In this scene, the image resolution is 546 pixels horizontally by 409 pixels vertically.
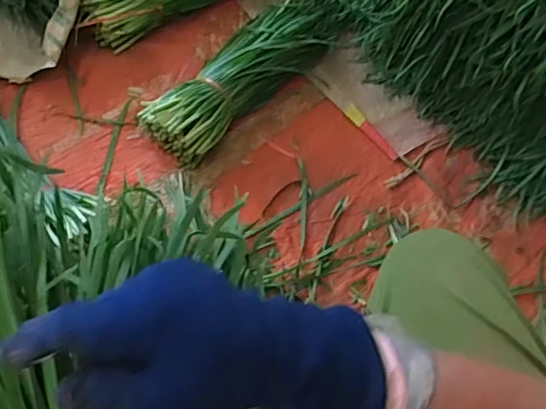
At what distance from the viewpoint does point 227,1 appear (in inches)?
45.19

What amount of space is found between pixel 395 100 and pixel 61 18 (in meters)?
0.608

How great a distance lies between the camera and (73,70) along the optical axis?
3.461 ft

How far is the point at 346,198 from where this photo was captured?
99.3 cm

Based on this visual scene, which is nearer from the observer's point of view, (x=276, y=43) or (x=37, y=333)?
(x=37, y=333)

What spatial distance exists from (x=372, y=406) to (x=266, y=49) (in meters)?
0.823

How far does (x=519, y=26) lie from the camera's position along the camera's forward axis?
2.970 feet

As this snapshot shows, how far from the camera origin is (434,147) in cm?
103.2

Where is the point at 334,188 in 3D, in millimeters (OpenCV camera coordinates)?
(103, -28, 1000)

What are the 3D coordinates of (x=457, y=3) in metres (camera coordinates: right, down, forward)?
(0.291, -0.319, 0.954)

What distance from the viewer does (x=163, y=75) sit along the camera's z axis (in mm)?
1087

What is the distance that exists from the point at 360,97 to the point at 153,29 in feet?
1.338

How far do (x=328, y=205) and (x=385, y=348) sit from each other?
69.4cm

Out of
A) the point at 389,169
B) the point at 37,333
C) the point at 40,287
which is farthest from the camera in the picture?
the point at 389,169

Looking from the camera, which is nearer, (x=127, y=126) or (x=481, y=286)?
(x=481, y=286)

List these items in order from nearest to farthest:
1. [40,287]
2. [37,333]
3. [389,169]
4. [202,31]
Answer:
[37,333]
[40,287]
[389,169]
[202,31]

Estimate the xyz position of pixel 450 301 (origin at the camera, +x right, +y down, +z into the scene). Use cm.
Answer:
(15.8, 8.6, 54.2)

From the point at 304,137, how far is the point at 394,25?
24.3 cm

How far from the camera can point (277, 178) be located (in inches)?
39.52

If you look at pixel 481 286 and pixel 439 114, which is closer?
pixel 481 286

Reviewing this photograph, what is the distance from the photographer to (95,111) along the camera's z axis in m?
1.035

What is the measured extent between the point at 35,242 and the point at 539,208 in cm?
86.4

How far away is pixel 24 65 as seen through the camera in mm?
1057
